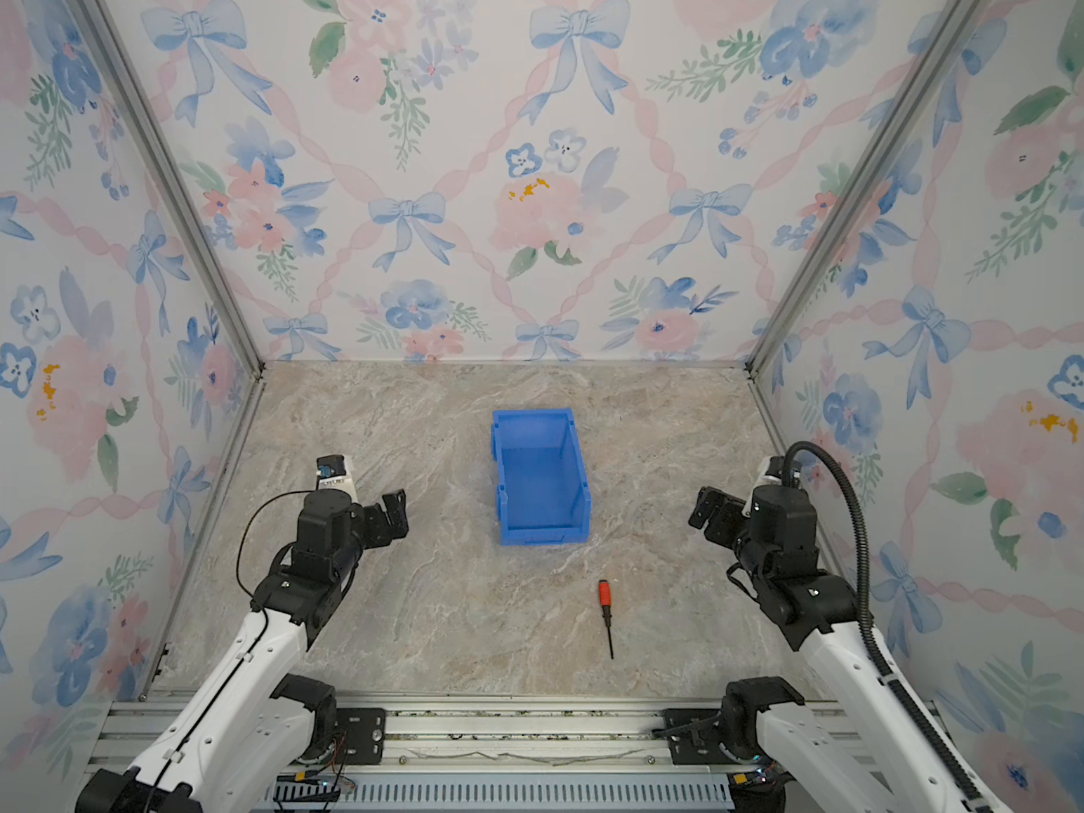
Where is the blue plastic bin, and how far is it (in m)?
(541, 482), 1.047 m
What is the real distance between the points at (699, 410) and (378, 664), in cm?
82.4
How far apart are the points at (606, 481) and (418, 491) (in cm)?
36.8
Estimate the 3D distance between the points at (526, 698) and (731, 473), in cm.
58.4
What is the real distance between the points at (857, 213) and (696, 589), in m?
0.722
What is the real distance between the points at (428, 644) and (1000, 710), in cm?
77.5
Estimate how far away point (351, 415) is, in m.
1.136
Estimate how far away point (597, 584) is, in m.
0.895
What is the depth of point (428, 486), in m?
1.024
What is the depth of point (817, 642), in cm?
52.4
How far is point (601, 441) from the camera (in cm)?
109.2
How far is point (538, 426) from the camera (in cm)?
112.7
